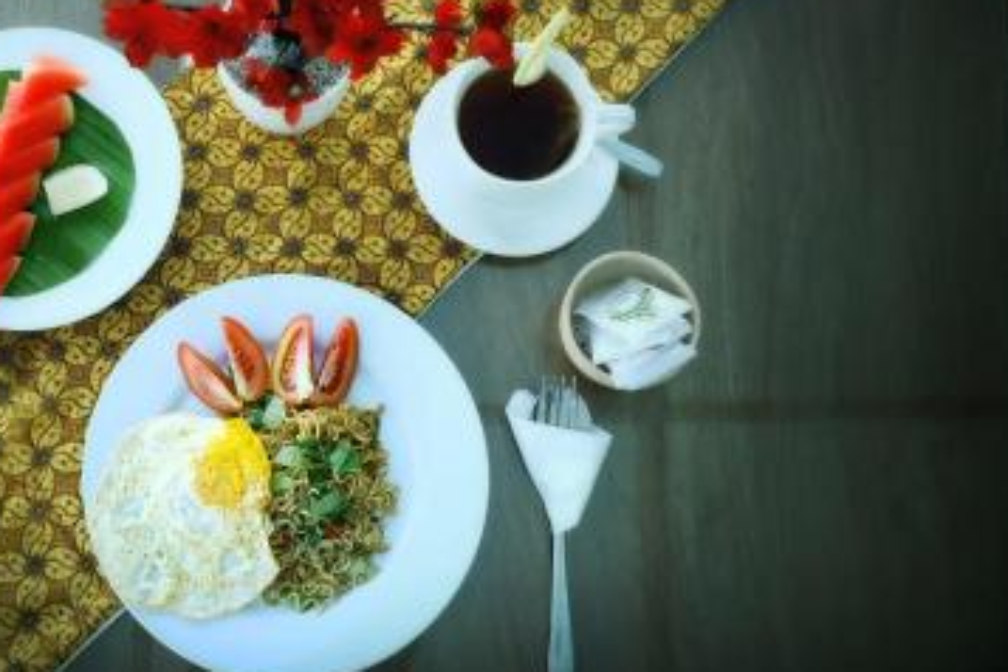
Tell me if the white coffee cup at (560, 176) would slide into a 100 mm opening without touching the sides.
Yes.
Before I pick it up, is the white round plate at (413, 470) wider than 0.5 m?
No.
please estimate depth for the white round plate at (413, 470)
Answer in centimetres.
Approx. 90.3 cm.
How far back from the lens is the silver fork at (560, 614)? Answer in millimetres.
Approx. 921 mm.
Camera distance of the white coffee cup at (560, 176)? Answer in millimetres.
Approx. 837 mm.
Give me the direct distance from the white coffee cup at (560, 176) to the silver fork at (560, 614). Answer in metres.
Approx. 0.278 m.
